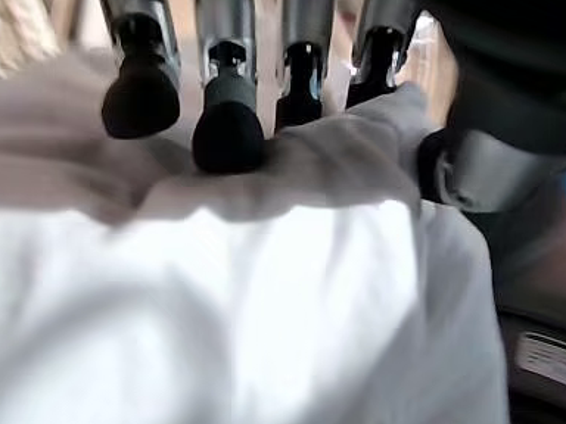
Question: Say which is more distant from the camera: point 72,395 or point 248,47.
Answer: point 248,47

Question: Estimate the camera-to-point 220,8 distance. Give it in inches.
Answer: 4.8

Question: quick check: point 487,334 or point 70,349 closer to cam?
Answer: point 70,349

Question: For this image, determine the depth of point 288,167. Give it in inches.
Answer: 4.8

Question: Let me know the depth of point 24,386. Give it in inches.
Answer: 3.4

